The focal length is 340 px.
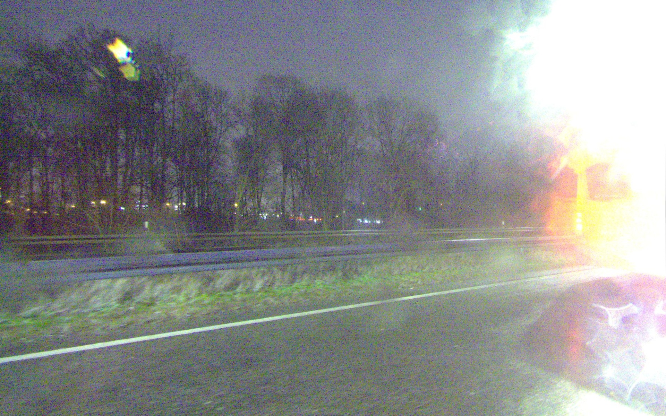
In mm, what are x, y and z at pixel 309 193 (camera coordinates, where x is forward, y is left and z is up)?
(27538, 2058, 1318)

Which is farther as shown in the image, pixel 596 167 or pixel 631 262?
pixel 596 167

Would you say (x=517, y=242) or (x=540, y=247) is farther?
(x=540, y=247)

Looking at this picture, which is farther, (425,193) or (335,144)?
(425,193)

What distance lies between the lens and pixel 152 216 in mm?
17764

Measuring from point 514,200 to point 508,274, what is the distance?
5245 cm

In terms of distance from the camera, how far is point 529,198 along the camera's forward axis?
39.3m

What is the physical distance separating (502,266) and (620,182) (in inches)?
121

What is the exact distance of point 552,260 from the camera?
32.8ft

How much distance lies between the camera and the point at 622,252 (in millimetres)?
6668

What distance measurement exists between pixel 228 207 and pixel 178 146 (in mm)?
18254

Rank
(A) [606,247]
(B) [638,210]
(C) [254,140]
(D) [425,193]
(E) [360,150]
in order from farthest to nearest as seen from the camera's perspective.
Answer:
(D) [425,193] > (E) [360,150] > (C) [254,140] > (A) [606,247] > (B) [638,210]

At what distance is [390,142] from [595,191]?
18575 millimetres

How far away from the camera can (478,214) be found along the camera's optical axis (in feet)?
172

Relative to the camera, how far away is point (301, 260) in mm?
6537

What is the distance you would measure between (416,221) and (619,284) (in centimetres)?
1886

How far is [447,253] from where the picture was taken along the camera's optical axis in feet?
29.1

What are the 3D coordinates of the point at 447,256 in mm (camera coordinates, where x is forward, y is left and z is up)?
(8720, -2870, -1124)

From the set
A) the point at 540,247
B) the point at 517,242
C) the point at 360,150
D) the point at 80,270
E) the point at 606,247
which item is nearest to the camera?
the point at 80,270

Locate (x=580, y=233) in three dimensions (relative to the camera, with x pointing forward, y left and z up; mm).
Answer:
(7393, -5312, -477)

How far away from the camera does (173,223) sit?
59.2ft

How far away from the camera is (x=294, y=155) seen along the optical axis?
25596 mm

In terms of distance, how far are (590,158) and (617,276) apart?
2935mm
